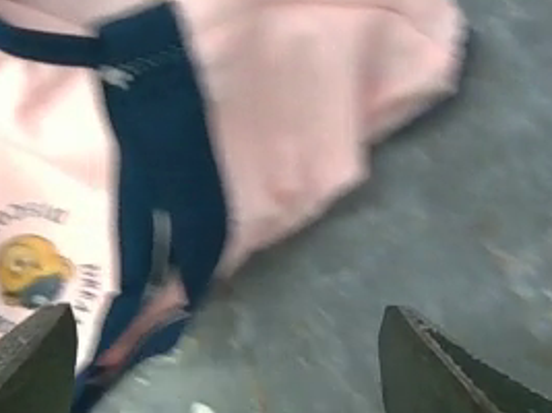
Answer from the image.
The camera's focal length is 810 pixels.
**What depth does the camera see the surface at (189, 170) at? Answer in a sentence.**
The distance from the camera to the surface at (189, 170) is 16.5 centimetres.

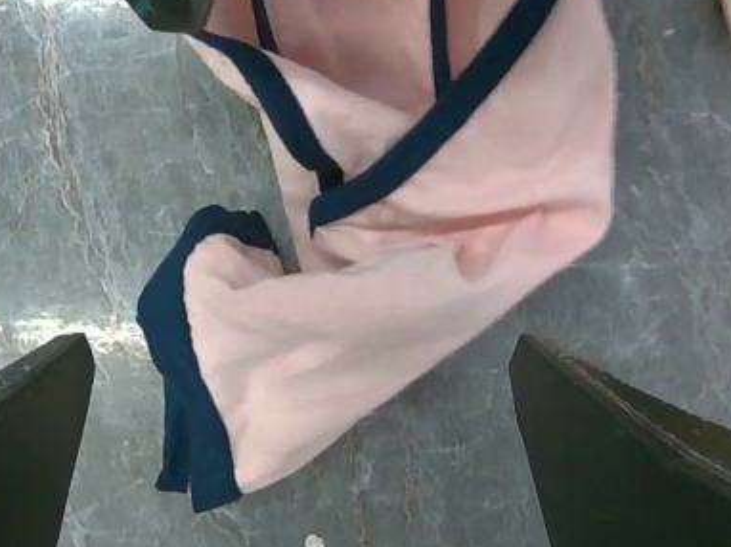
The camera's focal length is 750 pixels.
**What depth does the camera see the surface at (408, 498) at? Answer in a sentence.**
The distance from the camera to the surface at (408, 498) is 24.8 centimetres.

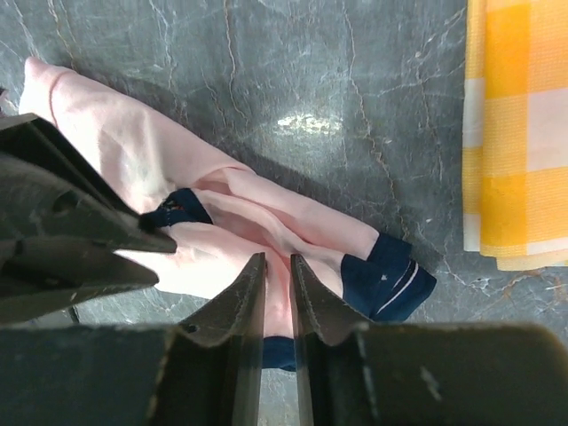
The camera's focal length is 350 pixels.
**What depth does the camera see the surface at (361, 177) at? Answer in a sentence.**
The distance from the camera to the surface at (361, 177) is 15.2 centimetres.

